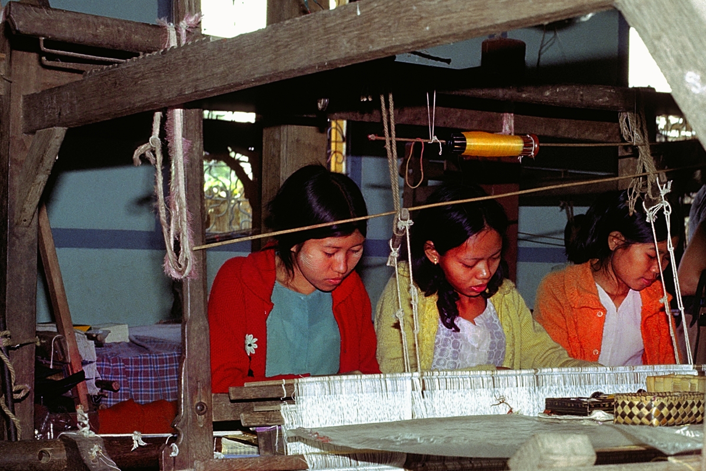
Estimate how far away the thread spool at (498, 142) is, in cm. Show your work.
Endpoints: (447, 142), (539, 147)
Physical size ≈ 28.8 cm
Apparent size = sqrt((539 - 447)^2 + (147 - 142)^2) = 92 px
Focal length ≈ 780 px
Distance from the camera = focal length * physical size / apparent size = 780 * 28.8 / 92 = 244.2 cm
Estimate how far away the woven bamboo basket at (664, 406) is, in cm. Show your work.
Endpoints: (614, 409), (704, 408)
Physical size ≈ 20.2 cm
Apparent size = sqrt((704 - 614)^2 + (409 - 408)^2) = 90 px
Distance from the camera = focal length * physical size / apparent size = 780 * 20.2 / 90 = 175.1 cm
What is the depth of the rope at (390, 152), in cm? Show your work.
Endpoints: (387, 93), (399, 212)
Physical size ≈ 33.7 cm
Apparent size = sqrt((399 - 387)^2 + (212 - 93)^2) = 120 px
Distance from the camera = focal length * physical size / apparent size = 780 * 33.7 / 120 = 219.1 cm
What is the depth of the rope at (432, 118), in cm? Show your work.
Endpoints: (433, 90), (440, 155)
Physical size ≈ 24.1 cm
Apparent size = sqrt((440 - 433)^2 + (155 - 90)^2) = 65 px
Distance from the camera = focal length * physical size / apparent size = 780 * 24.1 / 65 = 289.2 cm
